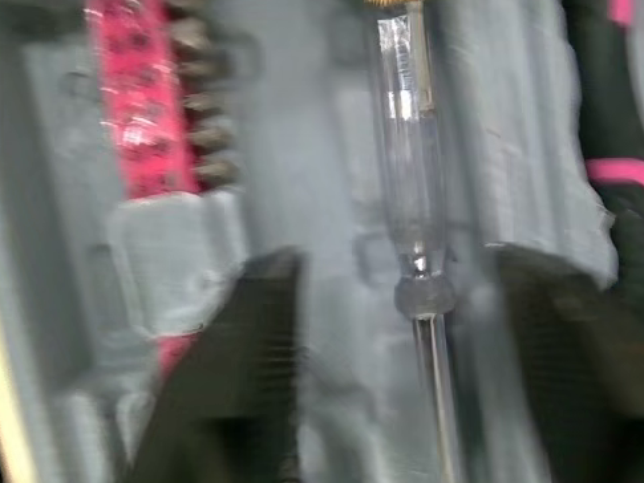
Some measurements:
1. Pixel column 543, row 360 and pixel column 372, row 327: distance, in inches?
2.0
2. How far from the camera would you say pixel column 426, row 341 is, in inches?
4.4
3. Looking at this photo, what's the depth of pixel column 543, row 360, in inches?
2.9
